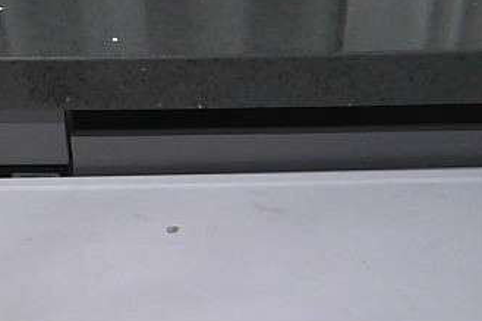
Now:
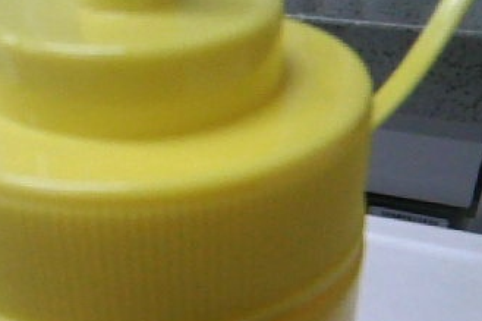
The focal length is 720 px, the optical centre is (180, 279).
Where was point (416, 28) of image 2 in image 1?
[3, 59]
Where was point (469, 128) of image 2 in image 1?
[50, 114]
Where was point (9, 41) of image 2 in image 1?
out of view
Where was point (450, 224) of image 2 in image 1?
[61, 176]
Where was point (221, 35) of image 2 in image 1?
out of view
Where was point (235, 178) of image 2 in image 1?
out of view
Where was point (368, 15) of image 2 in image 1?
out of view
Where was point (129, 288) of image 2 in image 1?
out of view
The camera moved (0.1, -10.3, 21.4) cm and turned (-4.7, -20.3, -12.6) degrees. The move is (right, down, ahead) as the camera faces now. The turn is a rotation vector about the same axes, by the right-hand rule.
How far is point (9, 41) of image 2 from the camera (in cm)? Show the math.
In image 1: out of view, so can't triangulate
Depth ~ 7.8 cm
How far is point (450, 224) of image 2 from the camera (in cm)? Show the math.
In image 1: (61, 176)
Lens distortion: small
Without the rotation = (61, 176) rotated by (4.7, 20.3, 12.6) degrees = (350, 118)
Parallax in y = 118 - 224 = -106 px
Pixels from centre = 118 - 279 = -161 px
Depth = (focal length * move down - pixels from centre * move ahead) / parallax = (720 * (-10.3) - (-161) * 21.4) / (-106) = (-7416 - (-3445.4)) / (-106) = -3970.6 / (-106) = 37.5 cm
